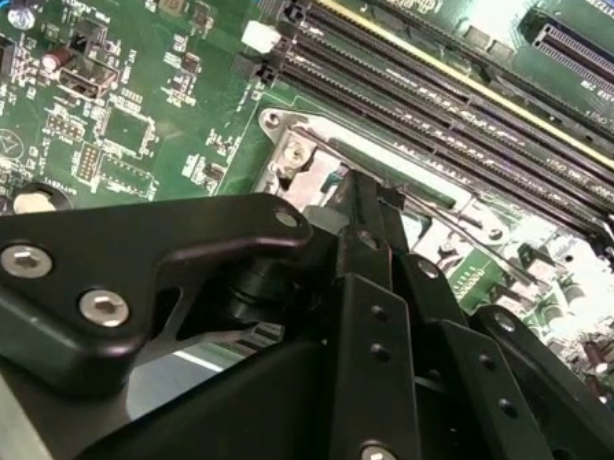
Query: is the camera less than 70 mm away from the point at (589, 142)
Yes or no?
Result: No.
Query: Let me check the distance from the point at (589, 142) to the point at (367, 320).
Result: roughly 108 mm
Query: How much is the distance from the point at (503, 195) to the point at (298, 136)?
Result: About 76 mm.
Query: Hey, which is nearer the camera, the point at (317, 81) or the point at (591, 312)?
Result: It looks like the point at (317, 81) is nearer.
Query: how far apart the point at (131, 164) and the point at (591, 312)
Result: roughly 195 mm
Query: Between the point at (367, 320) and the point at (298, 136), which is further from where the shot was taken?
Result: My answer is the point at (298, 136).
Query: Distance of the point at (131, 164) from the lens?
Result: Looks like 207 mm.
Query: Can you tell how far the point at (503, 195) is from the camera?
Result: 192 mm or so.
